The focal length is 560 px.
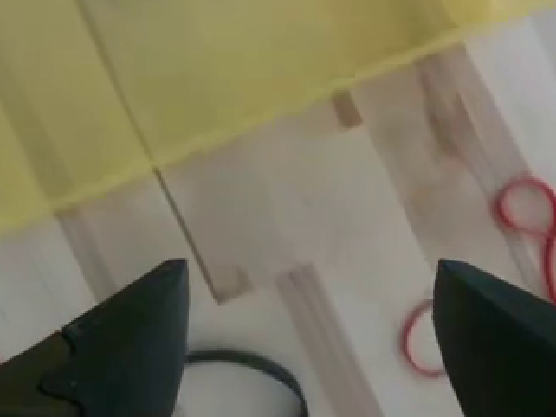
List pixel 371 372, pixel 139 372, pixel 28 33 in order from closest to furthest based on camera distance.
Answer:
1. pixel 139 372
2. pixel 28 33
3. pixel 371 372

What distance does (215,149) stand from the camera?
23.0 cm

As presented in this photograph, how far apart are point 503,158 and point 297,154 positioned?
0.090 metres

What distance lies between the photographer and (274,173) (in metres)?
0.234

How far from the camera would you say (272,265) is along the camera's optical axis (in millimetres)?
235

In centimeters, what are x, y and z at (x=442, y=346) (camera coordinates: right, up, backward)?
(3.1, -2.6, -10.7)

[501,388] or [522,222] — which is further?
[522,222]

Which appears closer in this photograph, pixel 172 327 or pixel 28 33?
pixel 172 327

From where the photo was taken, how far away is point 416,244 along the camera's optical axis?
0.242m

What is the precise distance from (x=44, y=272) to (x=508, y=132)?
0.203 meters

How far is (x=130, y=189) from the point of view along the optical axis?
228 mm

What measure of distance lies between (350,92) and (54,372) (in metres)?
0.193

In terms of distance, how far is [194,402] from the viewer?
23.4 cm

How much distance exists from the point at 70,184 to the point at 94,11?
70 mm

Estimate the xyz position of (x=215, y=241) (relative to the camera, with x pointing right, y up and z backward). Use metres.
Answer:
(-0.026, -0.013, -0.232)

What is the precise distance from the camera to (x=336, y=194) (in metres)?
0.237

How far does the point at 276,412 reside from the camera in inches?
9.35

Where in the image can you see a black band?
(236, 414)
